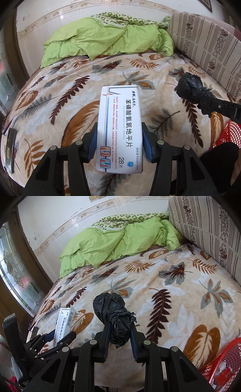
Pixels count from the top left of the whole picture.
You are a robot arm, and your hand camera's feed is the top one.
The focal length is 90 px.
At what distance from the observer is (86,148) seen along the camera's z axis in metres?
0.07

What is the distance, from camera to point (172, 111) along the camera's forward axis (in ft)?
0.67

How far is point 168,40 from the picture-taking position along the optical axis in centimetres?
52.9

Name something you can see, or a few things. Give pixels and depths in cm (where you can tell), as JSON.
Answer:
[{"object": "striped cushion", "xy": [211, 42]}, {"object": "green quilt", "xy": [105, 36], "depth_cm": 49.2}, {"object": "leaf-patterned blanket", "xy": [60, 93], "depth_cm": 27.4}, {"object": "white medicine box", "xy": [119, 120], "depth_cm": 10.2}, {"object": "dark phone", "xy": [10, 149]}, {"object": "bag", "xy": [189, 87], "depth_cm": 10.9}]

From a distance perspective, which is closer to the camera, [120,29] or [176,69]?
[176,69]

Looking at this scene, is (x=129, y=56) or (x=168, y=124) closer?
(x=168, y=124)

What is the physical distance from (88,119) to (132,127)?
13.4 cm

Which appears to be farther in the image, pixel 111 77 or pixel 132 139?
pixel 111 77

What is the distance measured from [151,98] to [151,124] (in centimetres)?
8.9

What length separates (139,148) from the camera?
0.275ft

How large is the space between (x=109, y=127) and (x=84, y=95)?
19.7 cm

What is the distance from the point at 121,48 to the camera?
0.57 metres

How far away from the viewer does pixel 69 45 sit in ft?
1.51

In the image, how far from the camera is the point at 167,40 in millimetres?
529

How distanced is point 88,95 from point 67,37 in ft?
1.62

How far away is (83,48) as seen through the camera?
46.3cm

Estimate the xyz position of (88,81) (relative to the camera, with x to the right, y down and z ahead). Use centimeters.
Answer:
(-11.7, -6.9, 32.2)

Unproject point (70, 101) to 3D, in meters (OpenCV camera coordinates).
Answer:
(-0.145, 0.004, 0.247)
